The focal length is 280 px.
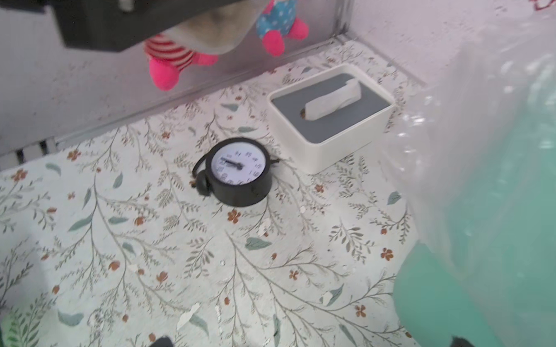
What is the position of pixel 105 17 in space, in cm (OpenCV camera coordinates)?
(-5.7, -4.8, 10.6)

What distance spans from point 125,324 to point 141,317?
1.5cm

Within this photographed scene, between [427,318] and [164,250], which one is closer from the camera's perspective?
[427,318]

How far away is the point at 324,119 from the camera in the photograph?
414mm

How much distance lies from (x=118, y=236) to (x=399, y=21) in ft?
2.098

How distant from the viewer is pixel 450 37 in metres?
0.519

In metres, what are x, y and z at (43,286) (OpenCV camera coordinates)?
(-0.254, 0.118, 0.331)

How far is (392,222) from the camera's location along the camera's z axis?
36.9 cm

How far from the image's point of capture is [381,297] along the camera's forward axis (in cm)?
30.9

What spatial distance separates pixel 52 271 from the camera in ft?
1.120

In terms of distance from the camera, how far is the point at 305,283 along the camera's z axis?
32.3 centimetres

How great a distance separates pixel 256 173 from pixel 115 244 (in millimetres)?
188

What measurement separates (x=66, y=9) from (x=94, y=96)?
0.493 meters

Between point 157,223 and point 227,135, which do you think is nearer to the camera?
point 157,223

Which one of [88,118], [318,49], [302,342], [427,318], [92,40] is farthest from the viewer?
[318,49]

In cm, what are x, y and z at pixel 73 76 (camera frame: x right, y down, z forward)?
(-31.9, -14.0, 49.8)

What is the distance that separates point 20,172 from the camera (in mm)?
427

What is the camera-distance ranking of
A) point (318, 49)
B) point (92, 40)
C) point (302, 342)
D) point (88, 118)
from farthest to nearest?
point (318, 49)
point (88, 118)
point (302, 342)
point (92, 40)

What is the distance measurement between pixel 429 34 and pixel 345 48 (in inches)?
6.93

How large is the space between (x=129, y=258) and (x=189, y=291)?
0.087 metres

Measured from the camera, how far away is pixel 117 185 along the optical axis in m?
0.414

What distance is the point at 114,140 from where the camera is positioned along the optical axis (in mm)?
466

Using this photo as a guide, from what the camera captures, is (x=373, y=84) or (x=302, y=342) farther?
(x=373, y=84)
